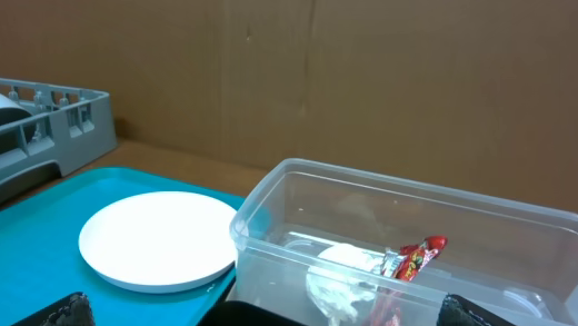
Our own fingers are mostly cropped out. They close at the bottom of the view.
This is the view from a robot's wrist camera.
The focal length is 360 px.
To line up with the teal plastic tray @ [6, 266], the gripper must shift left.
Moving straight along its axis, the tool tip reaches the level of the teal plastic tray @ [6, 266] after 0.228 m.
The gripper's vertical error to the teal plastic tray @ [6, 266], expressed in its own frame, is 0.164 m down.
